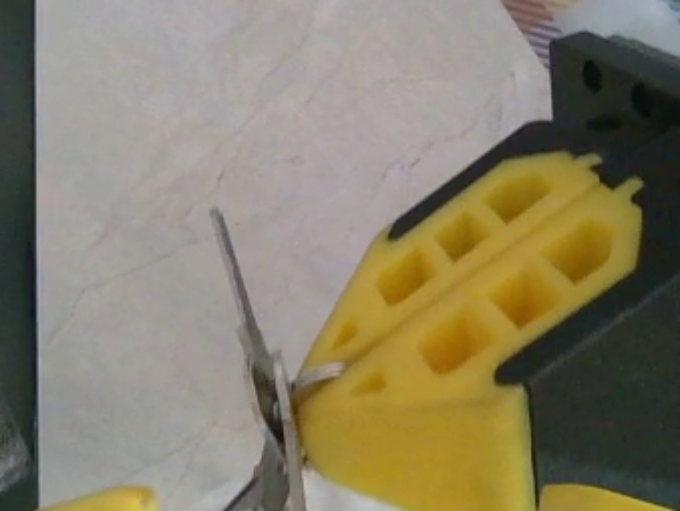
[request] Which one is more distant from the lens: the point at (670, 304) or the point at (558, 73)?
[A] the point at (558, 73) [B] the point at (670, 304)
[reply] A
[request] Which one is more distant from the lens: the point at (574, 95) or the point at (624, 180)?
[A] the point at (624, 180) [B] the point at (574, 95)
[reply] B
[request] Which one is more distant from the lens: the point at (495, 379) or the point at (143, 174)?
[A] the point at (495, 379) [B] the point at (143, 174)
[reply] B
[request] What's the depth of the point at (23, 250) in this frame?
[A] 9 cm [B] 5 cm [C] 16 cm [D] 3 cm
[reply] C
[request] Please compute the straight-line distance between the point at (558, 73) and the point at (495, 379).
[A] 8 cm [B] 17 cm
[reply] A
